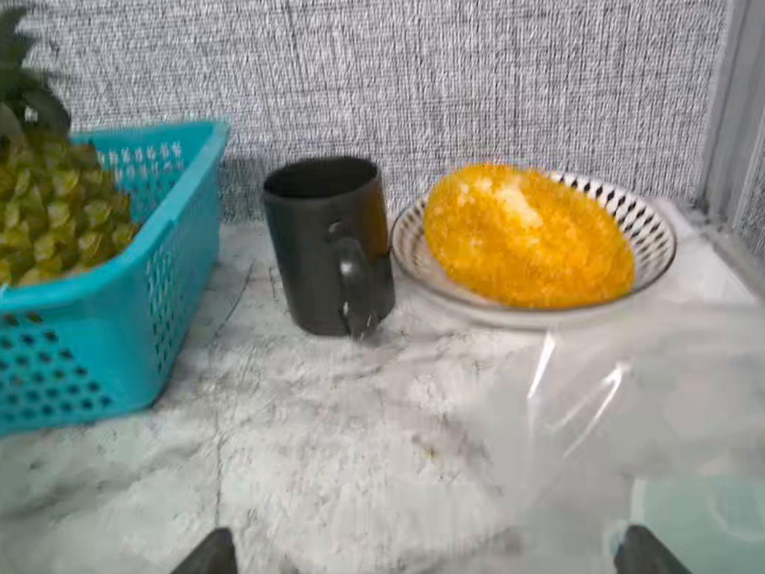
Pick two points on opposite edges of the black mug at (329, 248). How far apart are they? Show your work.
Actual size ~ 7.4 cm
Edge pixels: (277, 259), (388, 237)
Apparent size = sqrt((388 - 277)**2 + (259 - 237)**2) = 113 px
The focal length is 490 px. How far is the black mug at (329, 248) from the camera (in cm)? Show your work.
Depth = focal length * actual size / apparent size = 490 * 7.4 / 113 = 32.1 cm
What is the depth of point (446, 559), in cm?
21.6
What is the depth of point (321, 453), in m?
0.268
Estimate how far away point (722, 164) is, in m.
0.489
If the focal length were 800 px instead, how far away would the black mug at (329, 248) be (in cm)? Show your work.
Depth = focal length * actual size / apparent size = 800 * 7.4 / 113 = 52.4 cm
